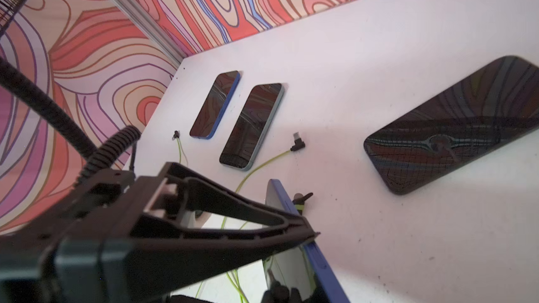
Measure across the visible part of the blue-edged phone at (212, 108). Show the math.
True size ≈ 15.0 cm
Edge pixels: (199, 137), (231, 71)
Apparent size = √((231 - 199)² + (137 - 71)²) = 73 px
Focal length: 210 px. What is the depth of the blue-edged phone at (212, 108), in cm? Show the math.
Distance = focal length × true size / apparent size = 210 × 15.0 / 73 = 43.2 cm
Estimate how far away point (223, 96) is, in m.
0.428
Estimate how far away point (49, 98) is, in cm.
11.6
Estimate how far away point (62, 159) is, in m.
0.502
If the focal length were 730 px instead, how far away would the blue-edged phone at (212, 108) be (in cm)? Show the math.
Distance = focal length × true size / apparent size = 730 × 15.0 / 73 = 150.0 cm
